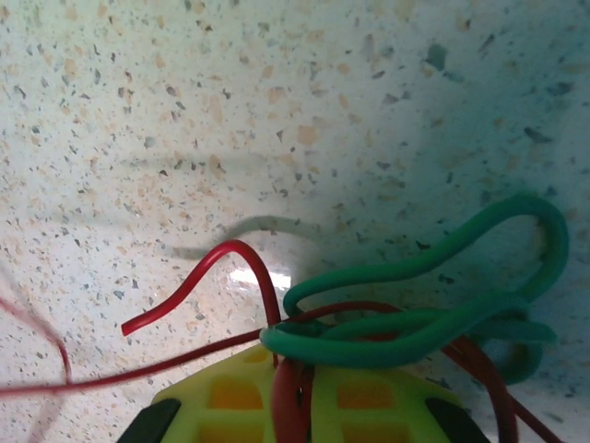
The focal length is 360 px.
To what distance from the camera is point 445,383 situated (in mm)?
81

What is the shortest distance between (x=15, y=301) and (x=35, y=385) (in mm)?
47

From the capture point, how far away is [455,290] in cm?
7.3

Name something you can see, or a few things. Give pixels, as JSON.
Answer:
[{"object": "green cable", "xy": [396, 343]}, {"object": "red cable", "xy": [241, 251]}]

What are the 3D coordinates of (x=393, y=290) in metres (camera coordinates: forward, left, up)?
(0.078, -0.021, -0.014)

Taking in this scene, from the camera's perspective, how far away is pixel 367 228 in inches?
2.97

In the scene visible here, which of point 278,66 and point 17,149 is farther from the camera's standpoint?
point 17,149

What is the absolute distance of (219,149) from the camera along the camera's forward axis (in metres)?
0.083

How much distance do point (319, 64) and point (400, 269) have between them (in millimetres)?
43

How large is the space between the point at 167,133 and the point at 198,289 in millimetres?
43

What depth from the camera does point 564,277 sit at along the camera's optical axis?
0.211 feet

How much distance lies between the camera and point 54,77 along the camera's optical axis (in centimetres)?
9.4

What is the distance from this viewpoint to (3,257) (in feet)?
0.445

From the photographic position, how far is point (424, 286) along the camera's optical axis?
0.246 ft

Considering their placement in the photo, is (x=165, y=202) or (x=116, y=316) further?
(x=116, y=316)

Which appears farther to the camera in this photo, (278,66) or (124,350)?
(124,350)

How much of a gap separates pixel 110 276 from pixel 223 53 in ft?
0.259

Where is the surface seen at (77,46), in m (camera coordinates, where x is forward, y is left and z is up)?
(0.088, 0.054, 0.044)
